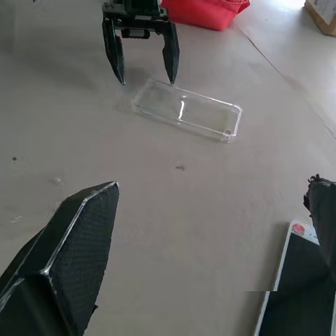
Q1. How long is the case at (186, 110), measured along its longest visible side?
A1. 12.6 cm

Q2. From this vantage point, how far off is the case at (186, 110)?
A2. 32.6 cm

